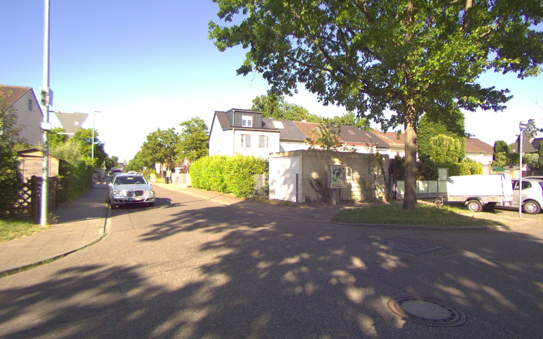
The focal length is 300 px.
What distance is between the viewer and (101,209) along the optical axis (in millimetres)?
11468

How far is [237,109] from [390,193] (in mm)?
21826

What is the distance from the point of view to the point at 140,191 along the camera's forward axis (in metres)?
13.1

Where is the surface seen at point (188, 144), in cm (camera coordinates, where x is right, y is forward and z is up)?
(-1586, 5760, 464)

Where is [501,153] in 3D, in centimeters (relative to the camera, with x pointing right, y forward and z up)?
(2023, 2643, 135)

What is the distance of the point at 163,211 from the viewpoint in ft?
36.9

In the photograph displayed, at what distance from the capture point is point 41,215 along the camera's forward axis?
8.26 metres

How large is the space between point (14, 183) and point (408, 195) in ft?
40.3

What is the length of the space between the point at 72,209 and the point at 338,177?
35.0 ft

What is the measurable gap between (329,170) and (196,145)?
4649 centimetres

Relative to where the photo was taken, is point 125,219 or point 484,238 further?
point 125,219

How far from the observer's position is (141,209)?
11.5m

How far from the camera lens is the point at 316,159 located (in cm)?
1426

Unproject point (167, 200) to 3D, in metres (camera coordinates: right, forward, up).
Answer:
(-5.11, 14.93, -1.47)

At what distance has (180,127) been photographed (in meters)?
58.2

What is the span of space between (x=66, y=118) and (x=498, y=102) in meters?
15.8

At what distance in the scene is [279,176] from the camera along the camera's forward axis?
1540cm

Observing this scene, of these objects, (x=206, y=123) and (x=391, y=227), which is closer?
(x=391, y=227)

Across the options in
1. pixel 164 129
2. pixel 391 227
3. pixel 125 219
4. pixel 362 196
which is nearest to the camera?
pixel 391 227

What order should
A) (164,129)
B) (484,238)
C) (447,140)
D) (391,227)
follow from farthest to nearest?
(164,129)
(447,140)
(391,227)
(484,238)

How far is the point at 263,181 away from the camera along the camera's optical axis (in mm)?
17426

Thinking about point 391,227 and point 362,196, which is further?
point 362,196

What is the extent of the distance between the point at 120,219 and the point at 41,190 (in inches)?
84.4
